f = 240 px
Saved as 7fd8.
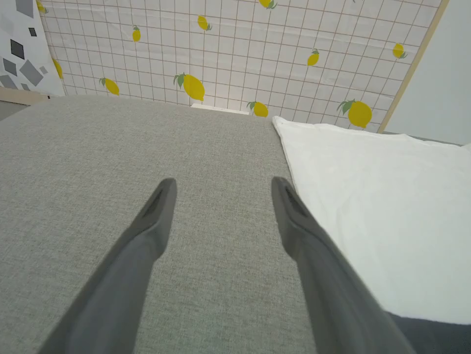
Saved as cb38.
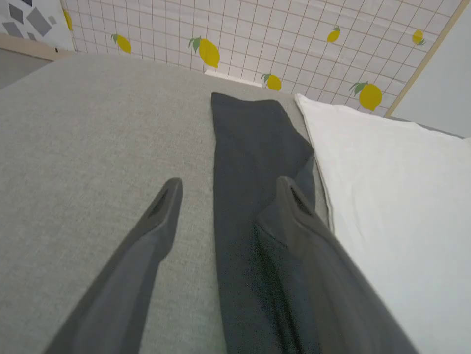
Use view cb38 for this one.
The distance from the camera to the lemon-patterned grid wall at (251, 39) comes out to 30.3 inches.
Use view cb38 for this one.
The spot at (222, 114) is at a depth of 12.1 inches.
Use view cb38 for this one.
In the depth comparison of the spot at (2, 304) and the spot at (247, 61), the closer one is the spot at (2, 304).
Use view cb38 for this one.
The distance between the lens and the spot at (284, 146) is 11.1 inches.
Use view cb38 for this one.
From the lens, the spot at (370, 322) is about 2.2 inches away.
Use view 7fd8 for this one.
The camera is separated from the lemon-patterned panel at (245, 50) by 29.2 inches.
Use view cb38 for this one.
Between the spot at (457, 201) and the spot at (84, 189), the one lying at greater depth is the spot at (457, 201).
